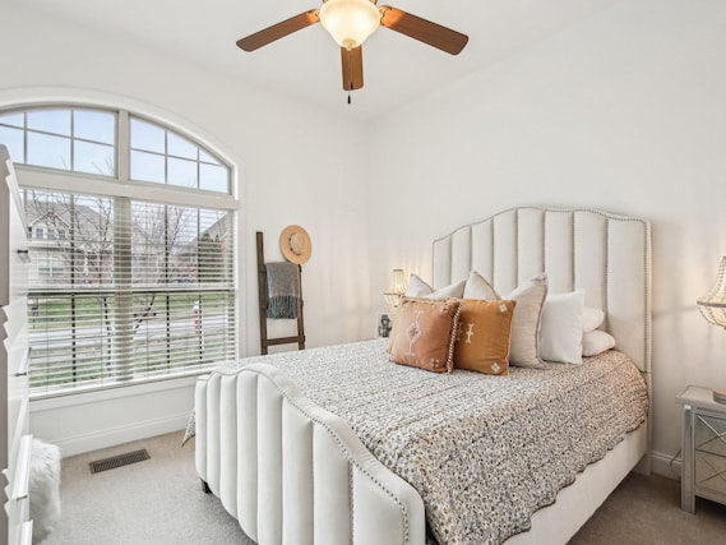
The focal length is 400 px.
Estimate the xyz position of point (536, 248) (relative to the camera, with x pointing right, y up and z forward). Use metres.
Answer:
(1.25, 0.18, 2.94)

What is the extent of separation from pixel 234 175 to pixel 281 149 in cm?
54

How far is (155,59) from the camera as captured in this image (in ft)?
9.93

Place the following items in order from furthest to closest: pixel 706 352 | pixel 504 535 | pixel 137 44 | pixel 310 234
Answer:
1. pixel 310 234
2. pixel 137 44
3. pixel 706 352
4. pixel 504 535

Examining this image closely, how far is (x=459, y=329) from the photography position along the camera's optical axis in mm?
2123

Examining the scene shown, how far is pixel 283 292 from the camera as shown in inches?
142

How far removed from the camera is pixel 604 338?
248 cm

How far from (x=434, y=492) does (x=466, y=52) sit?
124 inches

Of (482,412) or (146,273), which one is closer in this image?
(482,412)

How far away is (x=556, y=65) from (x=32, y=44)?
3.60 m

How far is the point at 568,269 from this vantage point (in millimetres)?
2790

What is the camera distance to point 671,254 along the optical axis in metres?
2.48

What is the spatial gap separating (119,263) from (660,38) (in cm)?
391

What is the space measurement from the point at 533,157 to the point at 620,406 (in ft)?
6.06

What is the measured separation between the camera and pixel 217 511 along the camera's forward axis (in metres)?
2.02

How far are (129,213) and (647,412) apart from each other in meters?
3.75

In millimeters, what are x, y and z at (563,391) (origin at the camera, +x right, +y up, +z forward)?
(885, -526, 1802)

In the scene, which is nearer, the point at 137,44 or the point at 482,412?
the point at 482,412

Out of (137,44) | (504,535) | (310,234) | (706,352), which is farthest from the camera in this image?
(310,234)

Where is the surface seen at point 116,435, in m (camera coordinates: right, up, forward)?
(-1.78, -1.18, 2.81)

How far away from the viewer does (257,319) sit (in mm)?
3600

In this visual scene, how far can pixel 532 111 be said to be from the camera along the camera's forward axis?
123 inches

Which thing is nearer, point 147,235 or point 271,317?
point 147,235
